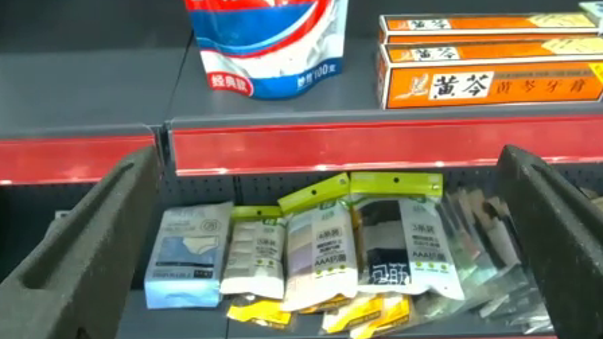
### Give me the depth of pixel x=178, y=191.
0.816 m

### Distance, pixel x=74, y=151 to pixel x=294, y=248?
0.448 m

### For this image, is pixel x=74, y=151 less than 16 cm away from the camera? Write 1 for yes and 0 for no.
0

